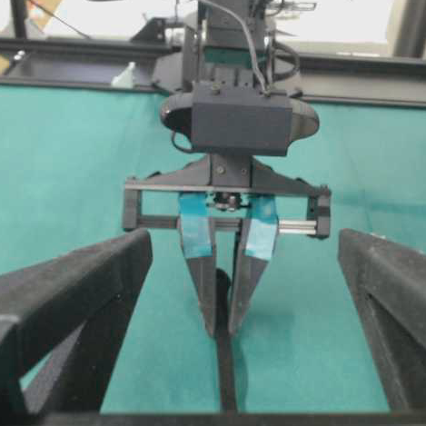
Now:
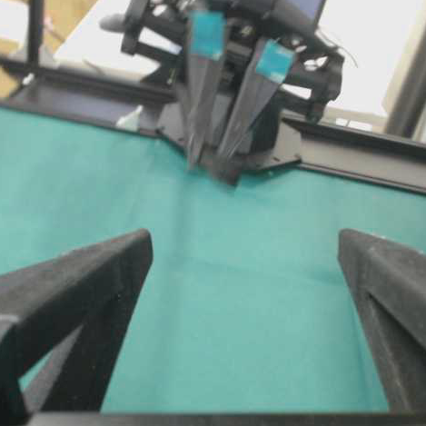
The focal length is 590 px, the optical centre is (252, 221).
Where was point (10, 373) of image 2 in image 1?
on the gripper
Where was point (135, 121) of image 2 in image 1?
[129, 78]
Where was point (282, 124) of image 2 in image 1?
[278, 63]
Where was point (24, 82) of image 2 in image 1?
[16, 58]
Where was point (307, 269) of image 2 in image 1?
hidden
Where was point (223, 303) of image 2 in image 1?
hidden
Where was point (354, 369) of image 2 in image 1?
hidden
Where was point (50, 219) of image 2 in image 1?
[57, 182]
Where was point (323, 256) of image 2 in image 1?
[336, 181]
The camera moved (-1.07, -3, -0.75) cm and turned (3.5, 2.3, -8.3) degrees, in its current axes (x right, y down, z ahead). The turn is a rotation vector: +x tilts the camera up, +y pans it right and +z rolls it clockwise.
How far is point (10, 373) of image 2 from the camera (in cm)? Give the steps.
Same point in image 1: it moves with the camera, so can't triangulate
Depth by eye ≈ 8.1 cm
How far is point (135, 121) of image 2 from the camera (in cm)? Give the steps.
Same point in image 1: (129, 78)
Lens distortion: small
Corrected for the turn = (129, 78) rotated by (-3.5, -2.3, 8.3) degrees = (125, 97)
Parallax in y = 97 − 121 = -24 px
Pixels from centre = 97 − 221 = -124 px
Depth = (focal length × move down − pixels from centre × move ahead) / parallax = (590 × (-3) − (-124) × (-0.75)) / (-24) = (-1770 − 93) / (-24) = -1863 / (-24) = 77.6 cm
